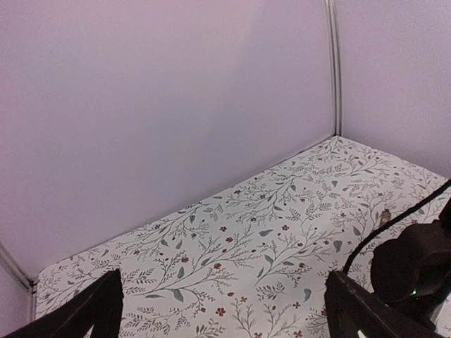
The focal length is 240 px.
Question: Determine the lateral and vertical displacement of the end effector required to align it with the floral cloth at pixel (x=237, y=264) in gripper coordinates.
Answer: Move the gripper 2.6 cm to the right and 28.2 cm down.

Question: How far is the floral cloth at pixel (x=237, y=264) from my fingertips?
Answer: Estimated at 38.4 cm.

